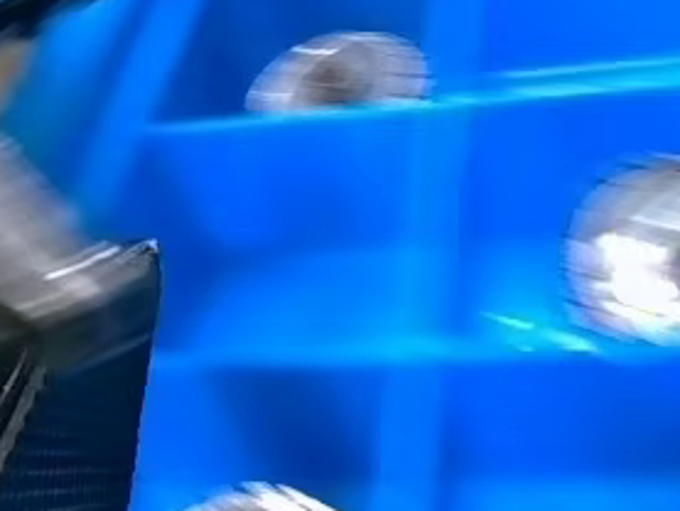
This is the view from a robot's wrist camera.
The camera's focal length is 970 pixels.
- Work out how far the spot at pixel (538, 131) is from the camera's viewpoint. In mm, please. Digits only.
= 152
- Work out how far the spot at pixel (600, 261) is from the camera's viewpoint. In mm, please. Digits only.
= 143
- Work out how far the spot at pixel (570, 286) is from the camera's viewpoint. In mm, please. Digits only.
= 154
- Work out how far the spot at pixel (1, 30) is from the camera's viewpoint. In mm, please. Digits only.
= 112
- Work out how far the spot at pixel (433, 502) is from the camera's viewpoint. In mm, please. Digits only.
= 127
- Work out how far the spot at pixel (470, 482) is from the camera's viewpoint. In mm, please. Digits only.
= 139
